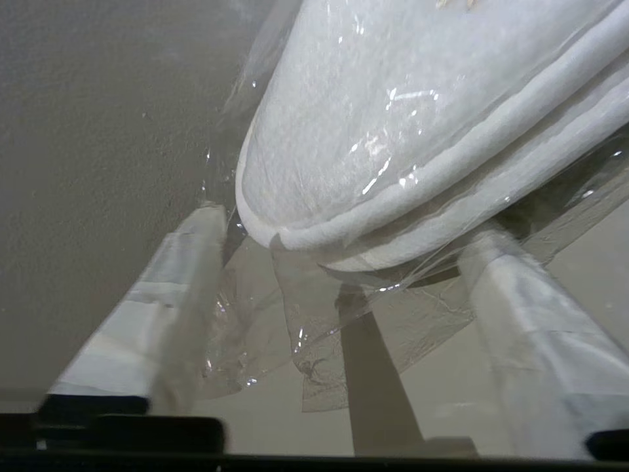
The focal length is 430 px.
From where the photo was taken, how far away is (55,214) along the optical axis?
0.25 metres

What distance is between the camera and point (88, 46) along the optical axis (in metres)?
0.19

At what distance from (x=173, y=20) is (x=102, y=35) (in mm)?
33

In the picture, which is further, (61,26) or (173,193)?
(173,193)

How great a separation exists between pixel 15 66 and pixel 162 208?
105 millimetres

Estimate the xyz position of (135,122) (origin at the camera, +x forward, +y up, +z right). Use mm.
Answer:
(221, 60, -95)

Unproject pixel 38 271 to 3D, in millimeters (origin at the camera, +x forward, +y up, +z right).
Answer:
(285, -25, -190)

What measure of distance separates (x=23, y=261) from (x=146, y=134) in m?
0.13

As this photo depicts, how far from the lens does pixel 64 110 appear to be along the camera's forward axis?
0.682ft

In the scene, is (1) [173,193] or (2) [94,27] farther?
(1) [173,193]

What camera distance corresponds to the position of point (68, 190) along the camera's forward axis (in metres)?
0.24

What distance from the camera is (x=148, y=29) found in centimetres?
19.0

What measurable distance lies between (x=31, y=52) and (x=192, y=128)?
7.8 centimetres

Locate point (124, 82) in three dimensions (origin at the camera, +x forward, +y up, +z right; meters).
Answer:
(0.205, 0.075, -0.093)

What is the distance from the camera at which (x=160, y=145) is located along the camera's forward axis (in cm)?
23.3

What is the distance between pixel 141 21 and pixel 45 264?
183mm

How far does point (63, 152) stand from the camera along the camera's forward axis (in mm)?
224

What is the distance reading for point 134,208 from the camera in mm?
262

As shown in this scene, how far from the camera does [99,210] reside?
257mm
